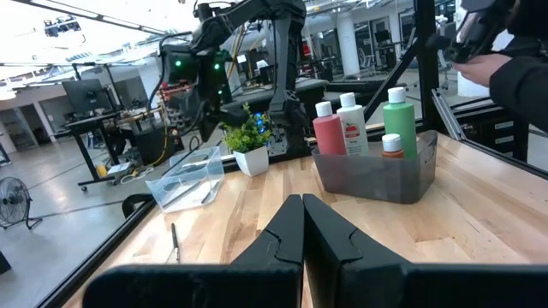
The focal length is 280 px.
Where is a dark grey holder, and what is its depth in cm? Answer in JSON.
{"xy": [392, 180], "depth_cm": 43.3}
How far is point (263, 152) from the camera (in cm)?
70.2
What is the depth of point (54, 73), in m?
4.34
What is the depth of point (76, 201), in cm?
366.0
